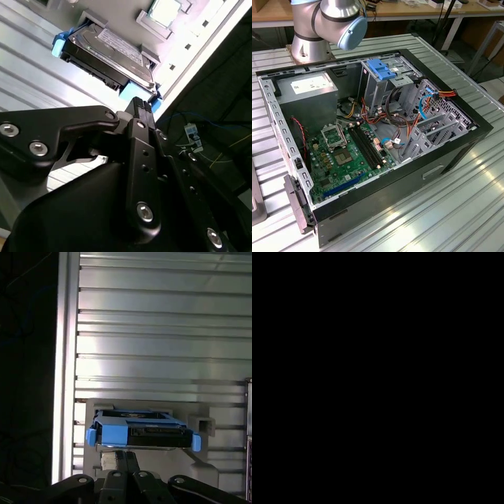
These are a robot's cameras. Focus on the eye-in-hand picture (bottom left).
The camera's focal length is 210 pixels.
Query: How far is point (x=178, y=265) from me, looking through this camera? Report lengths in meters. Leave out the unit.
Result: 0.385
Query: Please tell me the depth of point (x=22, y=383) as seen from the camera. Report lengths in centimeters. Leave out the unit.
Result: 115.6
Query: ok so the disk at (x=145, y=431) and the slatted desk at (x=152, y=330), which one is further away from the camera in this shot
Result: slatted desk
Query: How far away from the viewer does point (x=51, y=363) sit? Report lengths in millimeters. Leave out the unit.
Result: 1176
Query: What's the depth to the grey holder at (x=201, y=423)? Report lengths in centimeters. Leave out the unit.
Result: 35.7
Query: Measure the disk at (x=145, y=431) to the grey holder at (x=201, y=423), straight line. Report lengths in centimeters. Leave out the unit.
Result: 17.8
